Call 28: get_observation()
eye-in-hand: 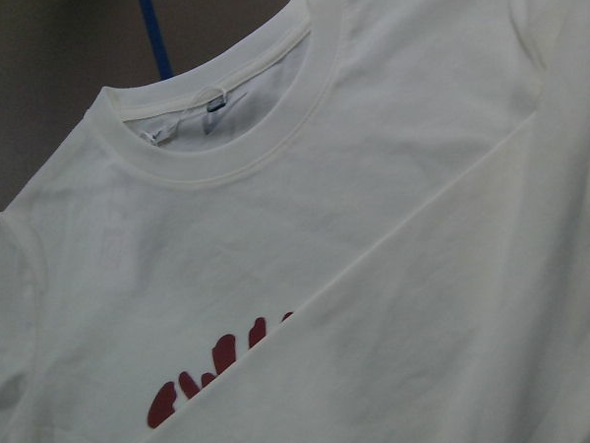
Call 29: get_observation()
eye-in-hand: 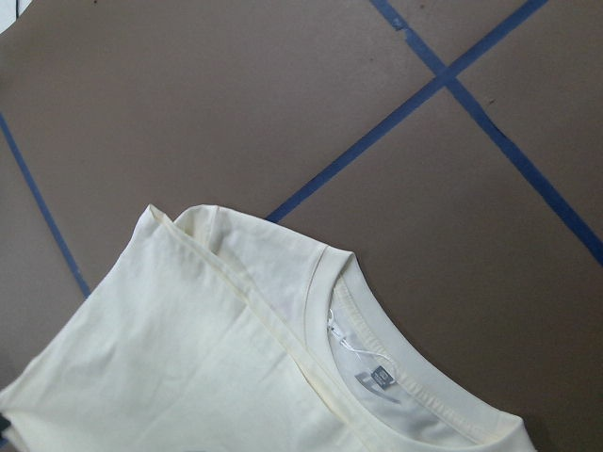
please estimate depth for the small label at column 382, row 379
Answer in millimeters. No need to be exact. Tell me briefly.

Depth: 331 millimetres.

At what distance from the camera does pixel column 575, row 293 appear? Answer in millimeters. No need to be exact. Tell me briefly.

Estimated at 291 millimetres.

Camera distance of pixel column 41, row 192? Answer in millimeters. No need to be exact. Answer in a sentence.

The camera is 483 millimetres from pixel column 41, row 192.

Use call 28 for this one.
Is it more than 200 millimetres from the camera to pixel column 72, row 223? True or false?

true

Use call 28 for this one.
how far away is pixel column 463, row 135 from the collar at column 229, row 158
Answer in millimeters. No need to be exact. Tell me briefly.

Just about 145 millimetres.

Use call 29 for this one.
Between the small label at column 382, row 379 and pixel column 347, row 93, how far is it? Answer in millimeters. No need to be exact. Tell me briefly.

Straight line: 229 millimetres.

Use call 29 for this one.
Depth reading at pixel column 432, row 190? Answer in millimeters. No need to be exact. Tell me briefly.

Around 329 millimetres.

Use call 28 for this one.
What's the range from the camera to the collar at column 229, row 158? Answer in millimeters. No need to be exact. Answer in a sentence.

I'd estimate 300 millimetres.

